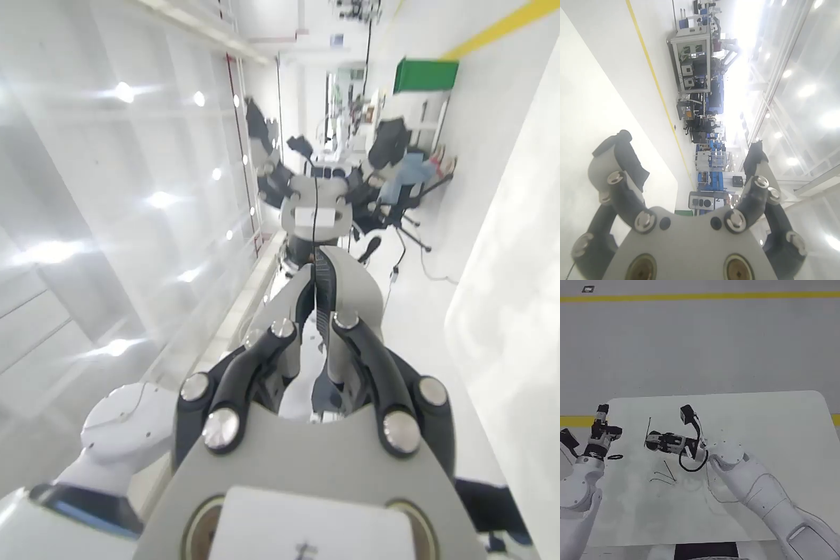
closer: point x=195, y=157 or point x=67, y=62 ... point x=67, y=62
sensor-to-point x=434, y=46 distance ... 2.02 m
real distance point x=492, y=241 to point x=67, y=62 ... 4.85 m
